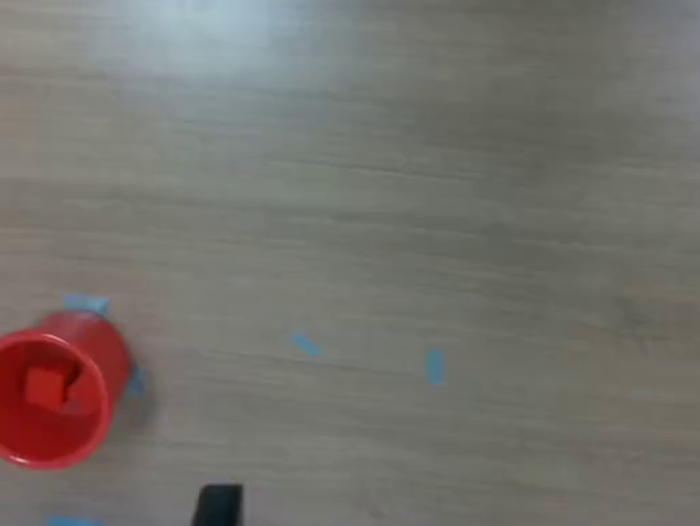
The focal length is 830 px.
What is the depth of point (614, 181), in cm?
55.4
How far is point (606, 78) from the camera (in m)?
0.541
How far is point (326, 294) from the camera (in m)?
0.585
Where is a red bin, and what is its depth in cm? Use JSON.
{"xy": [45, 384], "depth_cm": 58.0}
